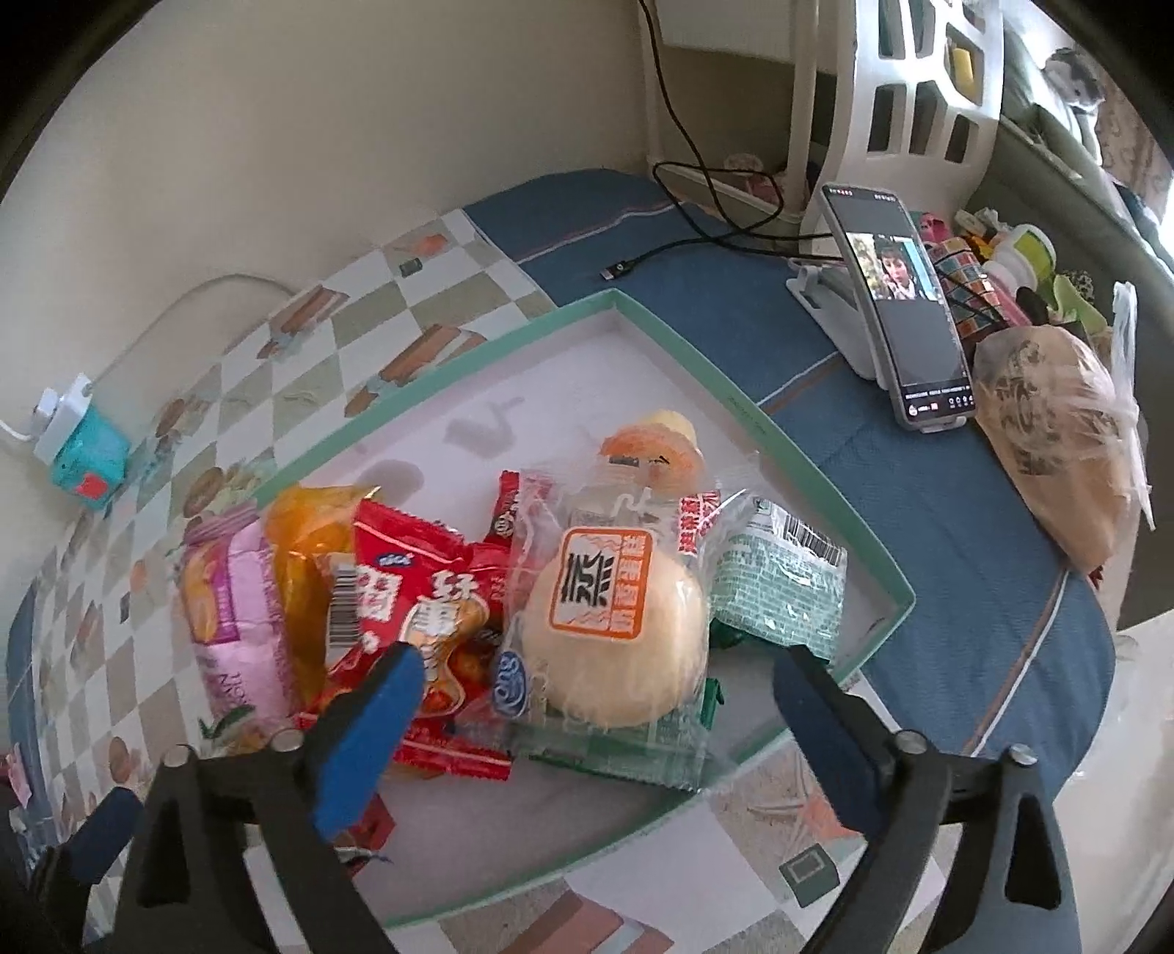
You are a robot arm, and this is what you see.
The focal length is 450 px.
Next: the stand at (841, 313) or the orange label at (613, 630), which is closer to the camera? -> The orange label.
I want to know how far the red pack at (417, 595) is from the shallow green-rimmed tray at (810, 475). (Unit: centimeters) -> 16.3 cm.
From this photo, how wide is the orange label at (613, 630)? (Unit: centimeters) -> 2.5 cm.
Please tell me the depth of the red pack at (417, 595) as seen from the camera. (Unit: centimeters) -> 12.8 cm.
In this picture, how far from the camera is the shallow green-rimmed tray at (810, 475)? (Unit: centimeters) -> 18.1 cm.
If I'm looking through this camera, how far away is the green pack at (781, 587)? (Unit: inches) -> 5.8 in.
